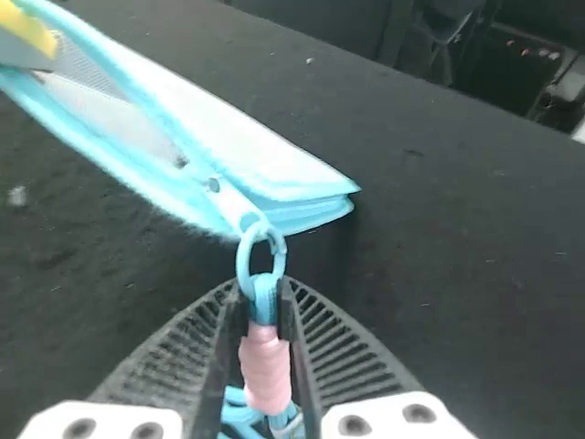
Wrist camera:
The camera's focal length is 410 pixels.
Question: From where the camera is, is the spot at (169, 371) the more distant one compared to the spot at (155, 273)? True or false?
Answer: False.

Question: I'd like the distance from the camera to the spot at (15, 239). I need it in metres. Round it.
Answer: 0.26 m.

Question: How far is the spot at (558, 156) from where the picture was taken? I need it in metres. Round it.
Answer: 0.37 m.

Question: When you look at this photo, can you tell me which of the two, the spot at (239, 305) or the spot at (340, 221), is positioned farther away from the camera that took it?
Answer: The spot at (340, 221).

